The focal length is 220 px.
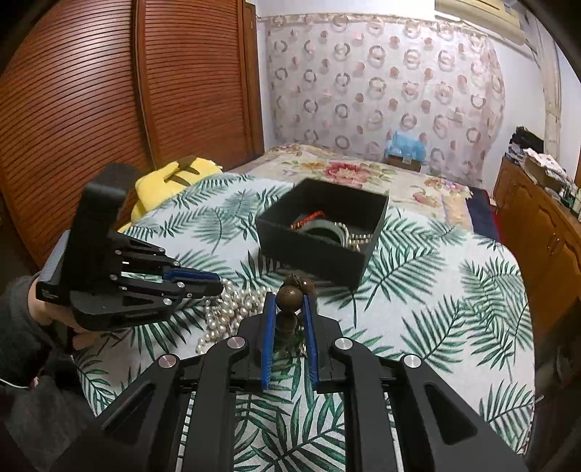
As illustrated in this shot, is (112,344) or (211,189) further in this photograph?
(211,189)

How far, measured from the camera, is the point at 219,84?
0.969 metres

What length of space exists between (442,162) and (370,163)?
0.971 meters

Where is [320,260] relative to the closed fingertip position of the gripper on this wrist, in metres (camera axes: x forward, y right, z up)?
(0.102, 0.031, 0.020)

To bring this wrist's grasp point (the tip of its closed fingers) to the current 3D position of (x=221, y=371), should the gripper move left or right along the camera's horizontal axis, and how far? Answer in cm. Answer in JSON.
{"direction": "left", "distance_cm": 2.3}

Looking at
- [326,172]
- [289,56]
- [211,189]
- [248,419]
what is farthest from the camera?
[289,56]

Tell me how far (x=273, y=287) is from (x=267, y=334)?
16.0 cm

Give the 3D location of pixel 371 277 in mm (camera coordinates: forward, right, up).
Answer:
(245, 94, -38)

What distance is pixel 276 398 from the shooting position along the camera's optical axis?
152 millimetres

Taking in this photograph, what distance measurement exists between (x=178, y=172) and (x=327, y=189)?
0.644 m

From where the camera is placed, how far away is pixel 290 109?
2.014 meters

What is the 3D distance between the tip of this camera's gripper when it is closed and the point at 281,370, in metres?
0.084

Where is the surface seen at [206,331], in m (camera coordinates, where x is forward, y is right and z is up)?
(0.203, -0.084, -0.087)

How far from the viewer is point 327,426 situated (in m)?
0.130

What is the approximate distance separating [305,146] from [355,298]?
1.429 m

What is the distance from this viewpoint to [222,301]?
21.6 cm

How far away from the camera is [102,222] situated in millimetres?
98

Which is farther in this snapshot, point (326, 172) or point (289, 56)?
point (289, 56)

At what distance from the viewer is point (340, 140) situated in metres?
1.999

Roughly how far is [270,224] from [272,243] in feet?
0.086

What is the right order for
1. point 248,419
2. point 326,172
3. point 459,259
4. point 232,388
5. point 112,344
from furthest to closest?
1. point 326,172
2. point 459,259
3. point 112,344
4. point 248,419
5. point 232,388

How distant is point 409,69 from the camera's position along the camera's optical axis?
1.272 m

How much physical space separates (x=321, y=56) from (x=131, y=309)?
7.625 feet

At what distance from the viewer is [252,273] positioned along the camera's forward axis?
262 millimetres

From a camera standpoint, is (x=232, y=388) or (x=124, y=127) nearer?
(x=232, y=388)

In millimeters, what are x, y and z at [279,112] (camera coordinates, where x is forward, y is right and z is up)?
(2088, -102, 1406)

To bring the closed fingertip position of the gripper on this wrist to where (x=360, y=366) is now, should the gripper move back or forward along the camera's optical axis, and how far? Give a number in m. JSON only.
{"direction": "back", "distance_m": 0.065}
